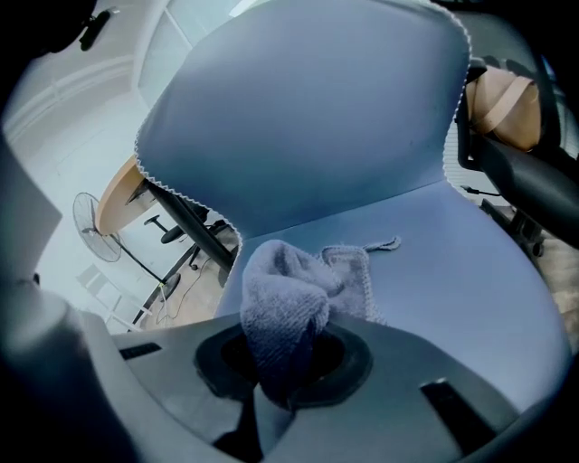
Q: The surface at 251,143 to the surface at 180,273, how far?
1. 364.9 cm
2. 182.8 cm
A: 2
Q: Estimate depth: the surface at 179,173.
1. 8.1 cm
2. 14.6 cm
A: 2
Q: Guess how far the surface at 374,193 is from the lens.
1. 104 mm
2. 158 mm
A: 2
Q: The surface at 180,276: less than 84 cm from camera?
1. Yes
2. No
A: 2
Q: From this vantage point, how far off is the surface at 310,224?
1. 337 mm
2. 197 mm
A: 2
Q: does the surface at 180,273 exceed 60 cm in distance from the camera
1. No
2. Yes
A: 2
